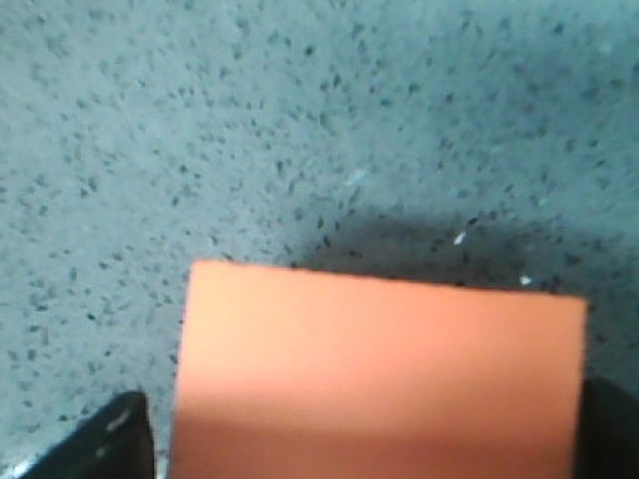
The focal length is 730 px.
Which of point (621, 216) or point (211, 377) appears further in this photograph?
point (621, 216)

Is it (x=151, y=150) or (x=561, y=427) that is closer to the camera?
(x=561, y=427)

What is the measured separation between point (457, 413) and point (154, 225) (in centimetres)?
9.6

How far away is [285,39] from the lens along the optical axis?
180 mm

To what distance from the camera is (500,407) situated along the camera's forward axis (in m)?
0.107

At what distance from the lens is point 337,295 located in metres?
0.111

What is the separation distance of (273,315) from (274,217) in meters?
0.066

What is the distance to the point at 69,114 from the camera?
0.598 feet

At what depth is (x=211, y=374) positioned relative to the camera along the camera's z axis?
0.111m

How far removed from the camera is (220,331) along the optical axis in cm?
11.2

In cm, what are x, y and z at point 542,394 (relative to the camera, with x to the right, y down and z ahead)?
(3.3, 2.3, 10.6)

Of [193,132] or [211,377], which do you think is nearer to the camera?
[211,377]

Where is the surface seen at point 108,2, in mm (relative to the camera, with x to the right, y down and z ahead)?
(-51, -58, 185)

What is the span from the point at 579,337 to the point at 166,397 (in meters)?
0.101

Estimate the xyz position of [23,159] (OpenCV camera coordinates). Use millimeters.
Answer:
(-71, -19, 182)

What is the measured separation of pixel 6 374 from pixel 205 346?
8.6 centimetres

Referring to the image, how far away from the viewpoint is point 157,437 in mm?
172

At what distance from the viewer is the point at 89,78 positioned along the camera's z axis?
183 millimetres

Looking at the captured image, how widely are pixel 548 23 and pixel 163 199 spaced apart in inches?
3.98

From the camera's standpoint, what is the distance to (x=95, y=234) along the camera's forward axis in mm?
178

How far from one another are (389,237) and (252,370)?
7.0 cm
